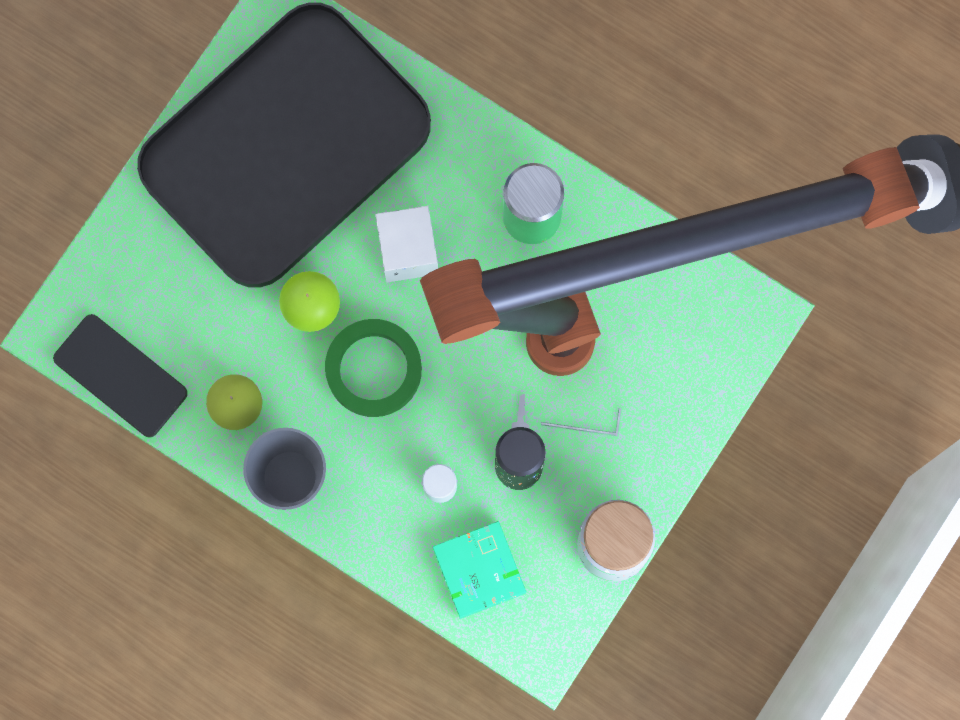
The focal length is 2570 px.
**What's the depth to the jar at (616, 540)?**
About 273 cm

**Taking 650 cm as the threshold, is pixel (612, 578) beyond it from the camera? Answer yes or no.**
No

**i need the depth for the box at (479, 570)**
About 281 cm

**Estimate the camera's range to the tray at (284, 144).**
About 292 cm

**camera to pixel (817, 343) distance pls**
About 352 cm

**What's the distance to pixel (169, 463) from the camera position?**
About 349 cm

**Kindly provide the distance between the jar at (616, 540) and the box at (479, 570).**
About 17 cm

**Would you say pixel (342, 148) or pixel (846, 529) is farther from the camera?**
Pixel (846, 529)

